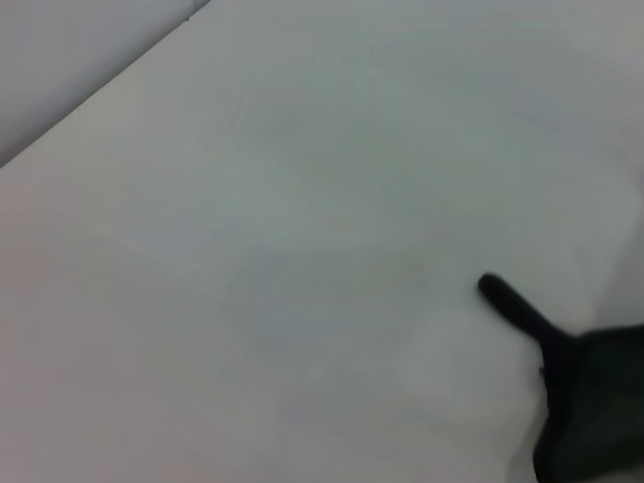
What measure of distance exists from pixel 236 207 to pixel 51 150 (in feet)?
0.352

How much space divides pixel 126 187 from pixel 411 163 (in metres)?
0.165

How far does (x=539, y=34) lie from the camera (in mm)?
614

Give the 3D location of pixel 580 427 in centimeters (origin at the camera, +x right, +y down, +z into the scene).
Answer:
(11.1, 8.0, 36.9)

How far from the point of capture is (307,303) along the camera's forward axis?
42.8cm

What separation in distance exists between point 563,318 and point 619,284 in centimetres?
4.5

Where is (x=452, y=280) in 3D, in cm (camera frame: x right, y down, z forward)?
(6.9, 2.0, 45.0)

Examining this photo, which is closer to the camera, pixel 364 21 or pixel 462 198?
pixel 462 198

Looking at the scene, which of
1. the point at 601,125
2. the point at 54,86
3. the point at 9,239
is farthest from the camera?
the point at 601,125

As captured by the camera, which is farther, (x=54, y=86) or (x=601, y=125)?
(x=601, y=125)

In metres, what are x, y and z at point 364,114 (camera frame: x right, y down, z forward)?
(0.026, -0.079, 0.530)

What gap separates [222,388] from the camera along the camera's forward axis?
391mm

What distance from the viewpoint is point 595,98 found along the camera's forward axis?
0.570 metres

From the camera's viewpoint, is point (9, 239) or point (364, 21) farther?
point (364, 21)

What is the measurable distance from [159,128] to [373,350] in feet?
0.617

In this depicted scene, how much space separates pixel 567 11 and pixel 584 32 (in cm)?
2.7

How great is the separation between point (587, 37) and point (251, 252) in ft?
1.074

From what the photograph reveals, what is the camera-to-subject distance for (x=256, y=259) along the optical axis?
443 millimetres

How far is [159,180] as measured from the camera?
1.546ft

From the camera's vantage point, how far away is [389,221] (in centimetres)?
47.3

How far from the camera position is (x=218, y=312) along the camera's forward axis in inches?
16.45

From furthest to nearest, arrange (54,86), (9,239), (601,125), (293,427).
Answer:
(601,125) → (54,86) → (9,239) → (293,427)

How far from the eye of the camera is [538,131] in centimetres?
54.0
